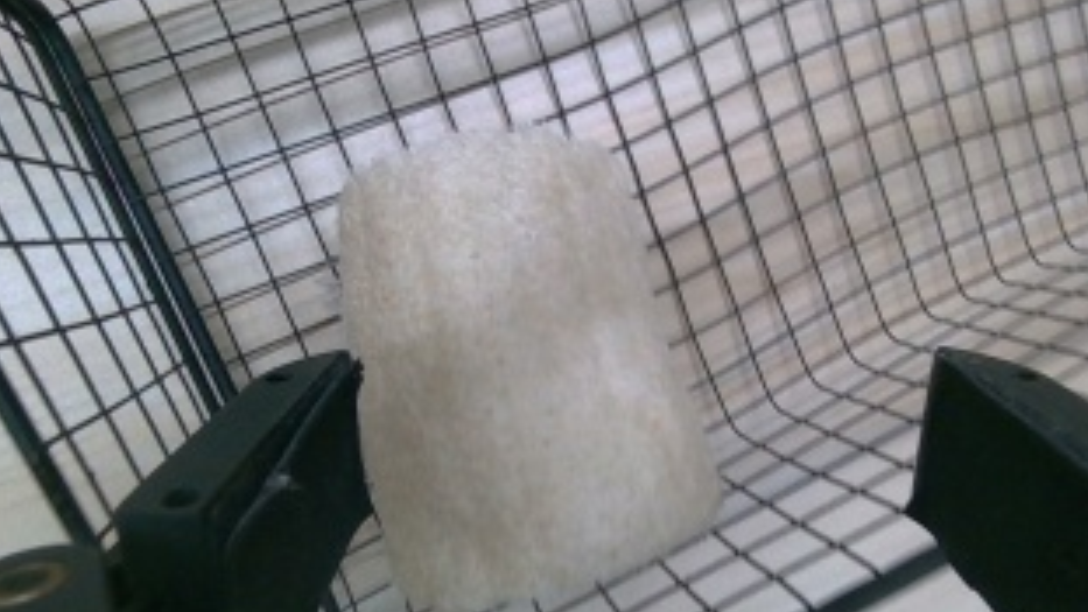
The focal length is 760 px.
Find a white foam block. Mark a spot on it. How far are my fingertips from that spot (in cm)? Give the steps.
Where the fingertips would meet: pixel (632, 397), depth ≈ 11.4 cm
White foam block: pixel (533, 442), depth ≈ 12.3 cm
Ahead = object depth − fingertip depth = 12.3 − 11.4 = 0.9 cm
Right of the fingertips ≈ -1.5 cm
Down from the fingertips ≈ 0.8 cm
Distance = √(ahead² + right² + down²) = √(0.9² + (-1.5)² + 0.8²) = 1.9 cm
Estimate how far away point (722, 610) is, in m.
0.211
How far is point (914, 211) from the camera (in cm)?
21.1
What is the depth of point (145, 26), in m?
0.158
